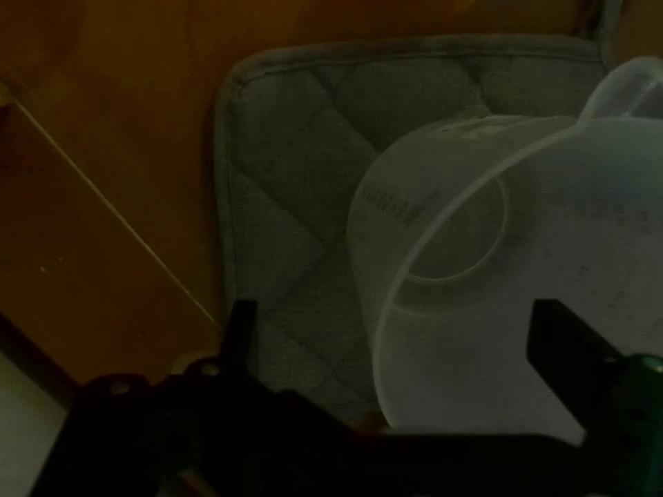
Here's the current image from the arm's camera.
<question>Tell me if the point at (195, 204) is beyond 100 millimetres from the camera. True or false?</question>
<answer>true</answer>
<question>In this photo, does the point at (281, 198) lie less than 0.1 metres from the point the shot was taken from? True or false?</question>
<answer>false</answer>
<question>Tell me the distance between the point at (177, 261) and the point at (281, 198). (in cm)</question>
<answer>6.6 centimetres</answer>
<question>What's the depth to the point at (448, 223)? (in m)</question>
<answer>0.280 metres</answer>
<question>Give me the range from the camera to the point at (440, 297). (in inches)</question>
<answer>11.4 inches</answer>
